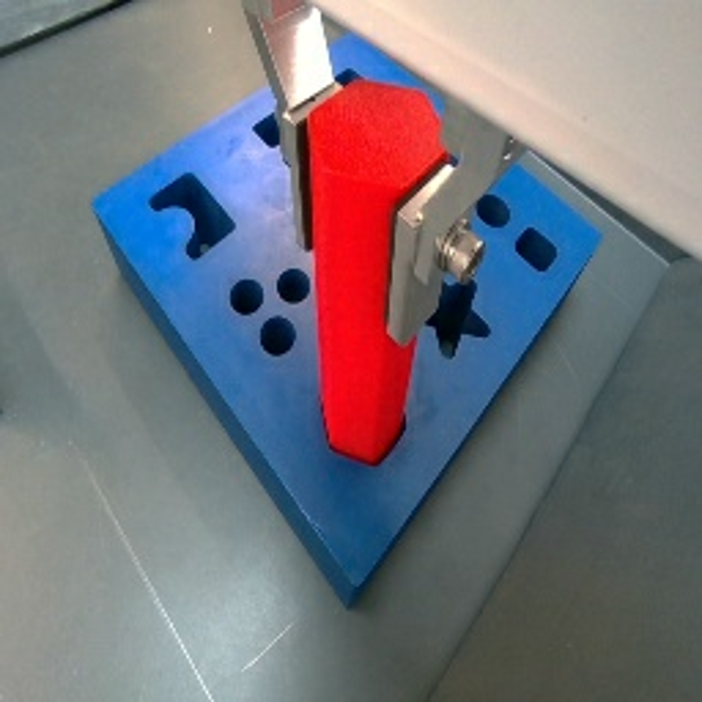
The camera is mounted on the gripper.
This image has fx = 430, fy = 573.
How far apart are the surface at (486, 42) and the surface at (344, 366) in real space, point to point? Reply in plain English.
=> Best guess: 106 mm.
Give me the depth of the surface at (226, 242). Reply in plain English.
=> It's roughly 249 mm from the lens.
Is the surface at (344, 366) farther from the camera than the surface at (248, 303), or is it the other way around? Reply in plain English.
=> That's the surface at (248, 303).
closest to cam between the surface at (261, 451) and the surface at (174, 105)? Reply in plain English.
=> The surface at (261, 451).
Estimate how far the surface at (119, 64) lies from the surface at (261, 451) in the physical scene. Reply in plain English.
=> 352 mm
